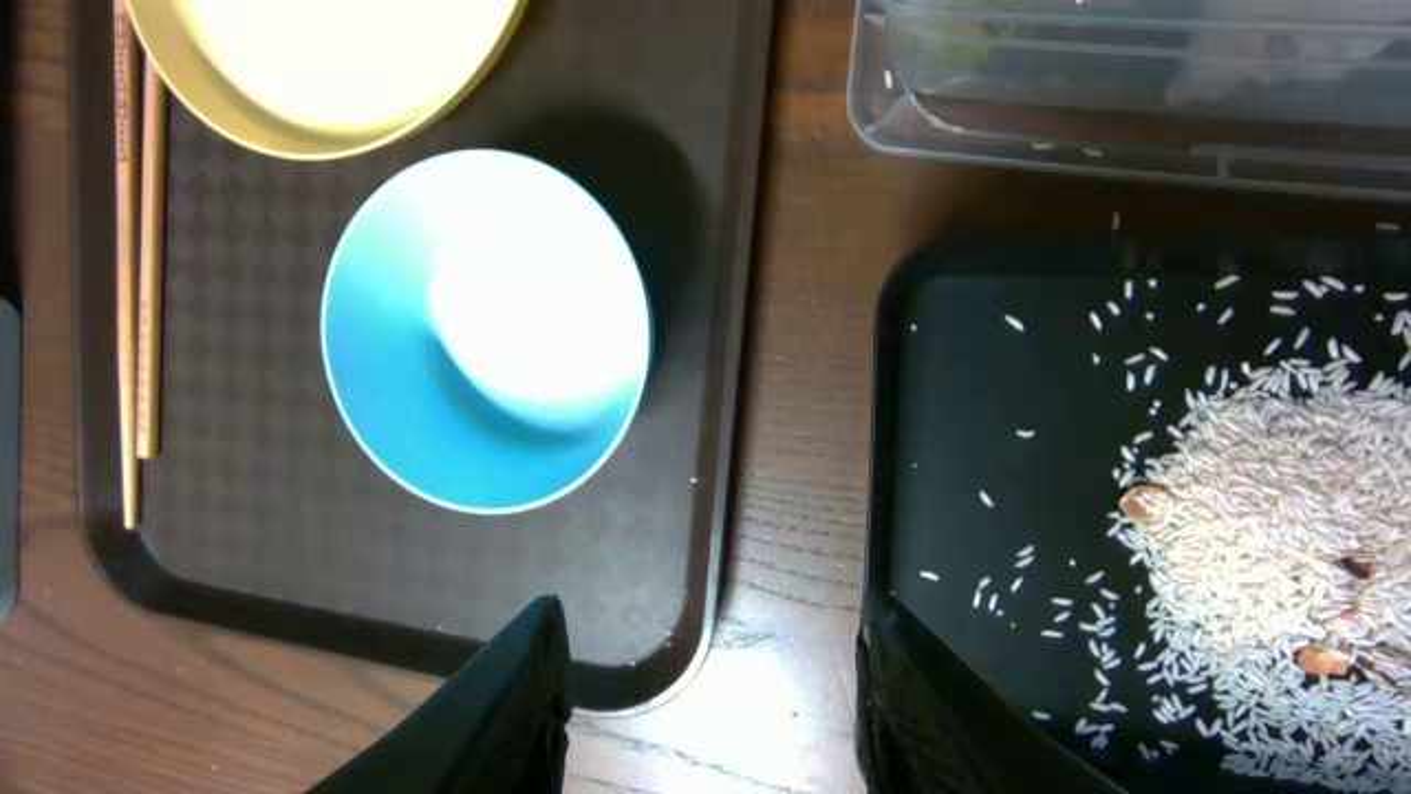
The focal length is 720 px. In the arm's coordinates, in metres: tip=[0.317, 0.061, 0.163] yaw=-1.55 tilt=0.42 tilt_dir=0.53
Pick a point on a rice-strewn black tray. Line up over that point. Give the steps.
Rice-strewn black tray: at (982, 382)
Spot straight below the gripper: (801, 459)
Error right in the picture ≈ 0.062 m
Error up in the picture ≈ 0.030 m
Picture right, in the arm's axes = (cos(yaw), sin(yaw)) = (cos(-1.55), sin(-1.55)) = (0.021, -1.000)
Picture up, in the arm's axes = (-sin(yaw), cos(yaw)) = (1.000, 0.021)
Move = error right · picture right + error up · picture up = 0.062 · (0.021, -1.000) + 0.030 · (1.000, 0.021) = (0.031, -0.061) m
Goal = tip + move = (0.317, 0.061) + (0.031, -0.061) = (0.348, 0.000) m
Length of the move = √(0.031² + (-0.061)²) = 0.068 m
Lined up to begin with (within 0.02 m)? 0.068 ≥ 0.02, so no
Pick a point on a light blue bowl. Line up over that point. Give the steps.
Light blue bowl: at (488, 316)
Spot straight below the gripper: (801, 459)
Error right in the picture ≈ -0.123 m
Error up in the picture ≈ 0.052 m
Picture right, in the arm's axes = (cos(yaw), sin(yaw)) = (cos(-1.55), sin(-1.55)) = (0.021, -1.000)
Picture up, in the arm's axes = (-sin(yaw), cos(yaw)) = (1.000, 0.021)
Move = error right · picture right + error up · picture up = -0.123 · (0.021, -1.000) + 0.052 · (1.000, 0.021) = (0.049, 0.124) m
Goal = tip + move = (0.317, 0.061) + (0.049, 0.124) = (0.366, 0.185) m
Length of the move = √(0.049² + 0.124²) = 0.133 m
Lined up to begin with (within 0.02 m)? 0.133 ≥ 0.02, so no
